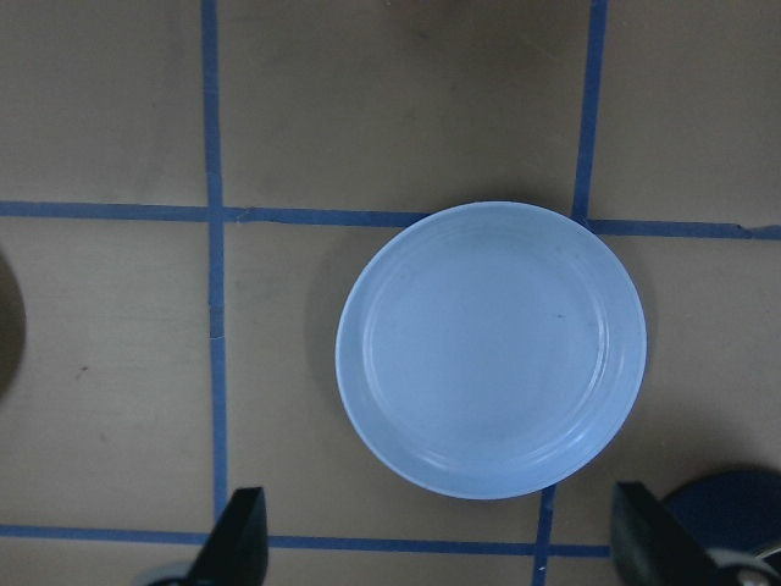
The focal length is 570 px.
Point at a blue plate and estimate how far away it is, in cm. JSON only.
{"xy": [492, 335], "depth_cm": 38.6}
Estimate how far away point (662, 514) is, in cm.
12.7
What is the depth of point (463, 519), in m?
0.417
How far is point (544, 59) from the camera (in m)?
0.355
